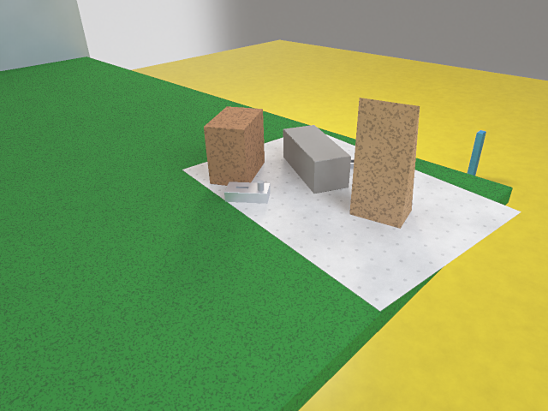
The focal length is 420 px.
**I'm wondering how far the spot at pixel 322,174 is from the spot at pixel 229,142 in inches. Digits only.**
5.7

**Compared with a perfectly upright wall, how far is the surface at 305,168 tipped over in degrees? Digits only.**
0

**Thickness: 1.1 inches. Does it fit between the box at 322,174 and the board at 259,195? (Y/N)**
Y.

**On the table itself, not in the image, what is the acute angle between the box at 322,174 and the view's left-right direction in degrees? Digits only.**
72

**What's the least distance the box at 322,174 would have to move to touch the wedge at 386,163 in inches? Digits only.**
1.4

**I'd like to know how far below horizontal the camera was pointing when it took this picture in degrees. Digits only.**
31

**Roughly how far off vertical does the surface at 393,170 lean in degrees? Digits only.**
0

